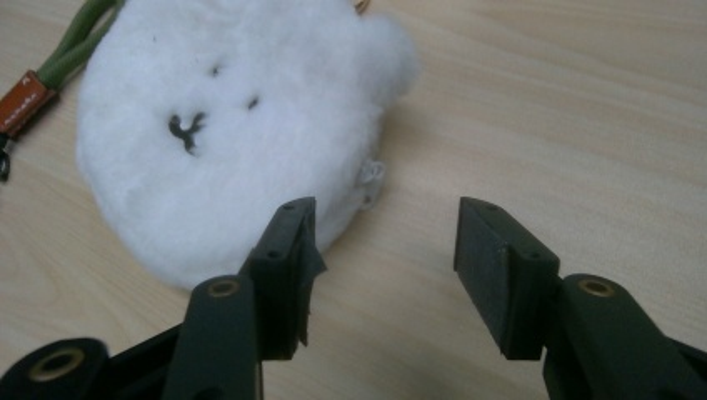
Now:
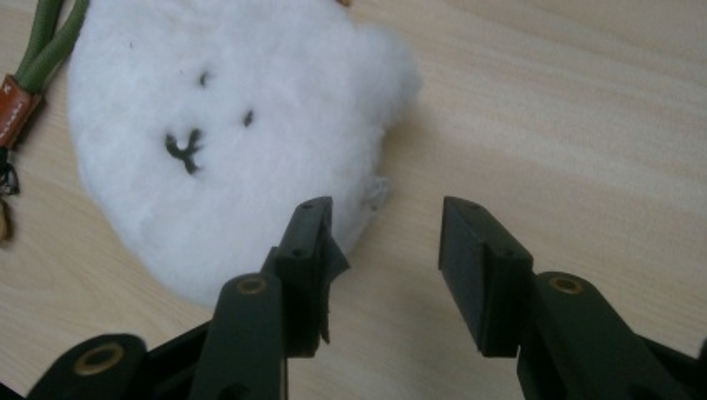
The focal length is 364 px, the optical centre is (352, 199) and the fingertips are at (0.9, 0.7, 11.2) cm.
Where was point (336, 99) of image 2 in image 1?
[340, 80]
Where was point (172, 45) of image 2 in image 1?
[192, 39]
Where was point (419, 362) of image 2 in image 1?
[407, 364]
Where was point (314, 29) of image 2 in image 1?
[325, 17]
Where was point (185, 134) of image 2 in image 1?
[190, 115]
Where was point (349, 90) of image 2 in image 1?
[352, 69]
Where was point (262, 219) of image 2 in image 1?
[255, 192]
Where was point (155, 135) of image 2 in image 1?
[161, 113]
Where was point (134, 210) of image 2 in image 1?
[123, 180]
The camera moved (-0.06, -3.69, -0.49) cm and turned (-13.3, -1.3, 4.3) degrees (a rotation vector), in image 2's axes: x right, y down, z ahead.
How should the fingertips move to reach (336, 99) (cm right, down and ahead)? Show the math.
Match in image 1: (340, 80)
Lens distortion: small
Without the rotation = (340, 80) rotated by (13.3, 1.3, -4.3) degrees = (334, -22)
Disparity in y = -22 - 99 = -121 px
Pixels from centre = -22 - 199 = -221 px
Depth = (focal length × move down - pixels from centre × move ahead) / disparity = (364 × (-3.69) - (-221) × (-0.49)) / (-121) = (-1343.16 - 108.29) / (-121) = -1451.45 / (-121) = 12.0 cm
Right of the camera = (x - centre x) × depth / focal length = (336 - 352) × 12.0 / 364 = -0.5 cm
Down from the camera = (y - centre y) × depth / focal length = (99 - 199) × 12.0 / 364 = -3.3 cm
From the fingertips = (right, down, depth) - fingertips = (-0.5, -3.3, 12.0) - (0.9, 0.7, 11.2) = (-1.4, -4.0, 0.8) cm
Between the fingers? no
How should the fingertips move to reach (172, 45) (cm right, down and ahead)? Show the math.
Match in image 1: (192, 39)
Lens distortion: small
Without the rotation = (192, 39) rotated by (13.3, 1.3, -4.3) degrees = (164, -58)
Disparity in y = -58 - 45 = -103 px
Pixels from centre = -58 - 199 = -257 px
Depth = (focal length × move down - pixels from centre × move ahead) / disparity = (364 × (-3.69) - (-257) × (-0.49)) / (-103) = (-1343.16 - 125.93) / (-103) = -1469.09 / (-103) = 14.3 cm
Right of the camera = (x - centre x) × depth / focal length = (172 - 352) × 14.3 / 364 = -7.1 cm
Down from the camera = (y - centre y) × depth / focal length = (45 - 199) × 14.3 / 364 = -6.1 cm
From the fingertips = (right, down, depth) - fingertips = (-7.1, -6.1, 14.3) - (0.9, 0.7, 11.2) = (-8.0, -6.8, 3.1) cm
Between the fingers? no
